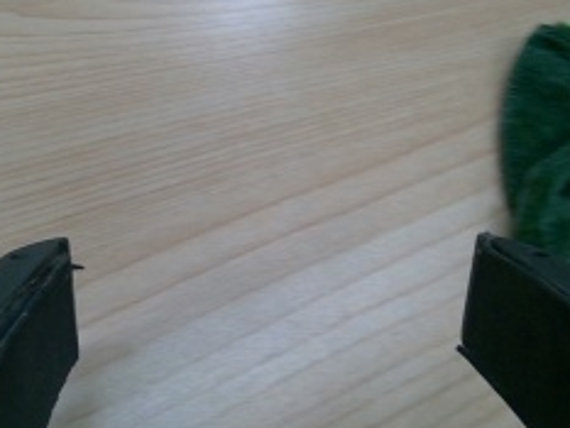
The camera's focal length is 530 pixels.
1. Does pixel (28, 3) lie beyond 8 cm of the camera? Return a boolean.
True
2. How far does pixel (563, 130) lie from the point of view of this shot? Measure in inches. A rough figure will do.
Around 7 in
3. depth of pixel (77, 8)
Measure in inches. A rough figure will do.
Around 7 in
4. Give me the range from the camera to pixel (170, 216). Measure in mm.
Around 145 mm
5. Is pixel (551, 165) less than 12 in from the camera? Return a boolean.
True
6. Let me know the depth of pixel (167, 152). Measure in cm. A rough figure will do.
Around 16 cm
